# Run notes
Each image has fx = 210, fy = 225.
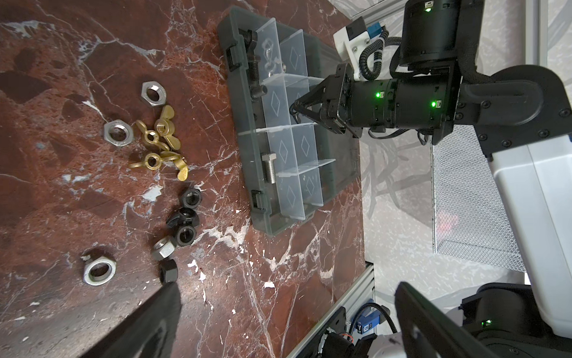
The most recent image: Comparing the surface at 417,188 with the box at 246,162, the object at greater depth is the surface at 417,188.
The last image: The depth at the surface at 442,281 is 59.2 cm.
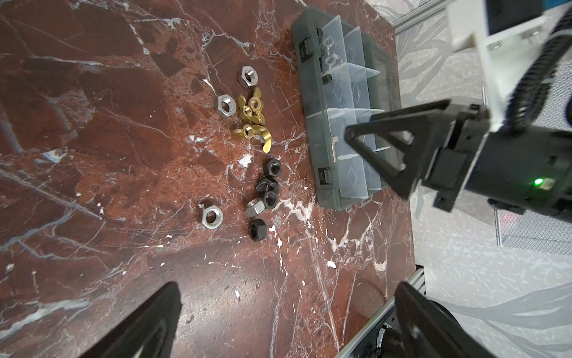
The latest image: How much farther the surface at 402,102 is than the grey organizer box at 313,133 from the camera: 34.1 cm.
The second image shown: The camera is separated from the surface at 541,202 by 14.3 cm.
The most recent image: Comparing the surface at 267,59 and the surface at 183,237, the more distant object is the surface at 267,59.
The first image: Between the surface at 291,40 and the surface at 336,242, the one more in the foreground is the surface at 291,40.
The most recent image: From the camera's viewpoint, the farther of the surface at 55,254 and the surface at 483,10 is the surface at 55,254.
